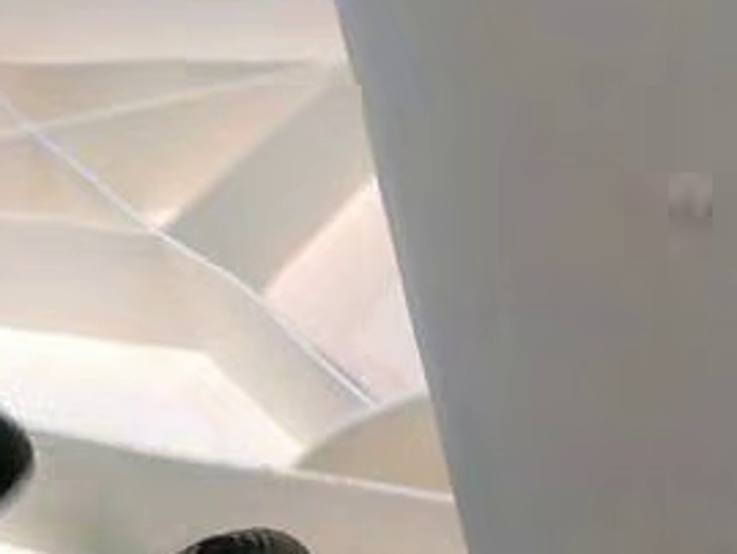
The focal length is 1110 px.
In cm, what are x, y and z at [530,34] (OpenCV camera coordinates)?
(0.9, -1.3, 6.0)

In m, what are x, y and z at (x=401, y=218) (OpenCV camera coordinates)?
(0.002, -0.004, 0.076)

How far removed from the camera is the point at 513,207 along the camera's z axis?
6.6 cm

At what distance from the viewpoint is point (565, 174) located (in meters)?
0.062

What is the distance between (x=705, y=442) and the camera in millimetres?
67

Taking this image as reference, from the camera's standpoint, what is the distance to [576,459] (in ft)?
0.235

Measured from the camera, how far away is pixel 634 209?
0.062m

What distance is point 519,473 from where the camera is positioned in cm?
7.7

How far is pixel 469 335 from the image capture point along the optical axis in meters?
0.074

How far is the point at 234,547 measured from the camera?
0.092 m

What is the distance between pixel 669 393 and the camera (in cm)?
6.6
